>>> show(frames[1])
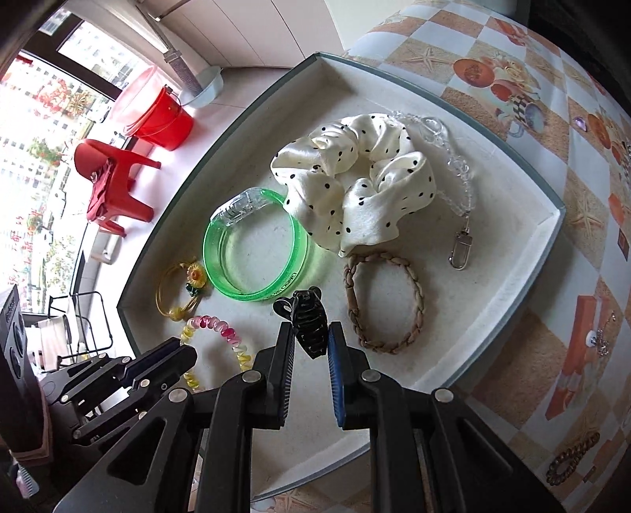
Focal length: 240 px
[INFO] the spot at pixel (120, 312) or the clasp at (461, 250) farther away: The spot at pixel (120, 312).
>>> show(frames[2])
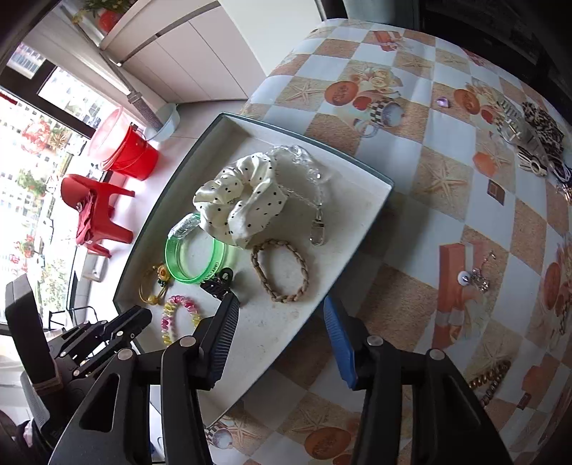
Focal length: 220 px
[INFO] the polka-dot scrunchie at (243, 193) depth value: 19.8 cm.
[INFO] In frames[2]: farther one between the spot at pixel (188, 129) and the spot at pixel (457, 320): The spot at pixel (188, 129).
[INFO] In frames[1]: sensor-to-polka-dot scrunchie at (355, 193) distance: 10.3 cm.
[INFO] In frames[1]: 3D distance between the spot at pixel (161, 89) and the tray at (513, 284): 146.0 cm.
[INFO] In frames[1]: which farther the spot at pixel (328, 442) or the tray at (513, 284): The spot at pixel (328, 442).
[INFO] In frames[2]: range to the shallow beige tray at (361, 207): 18.6 cm.
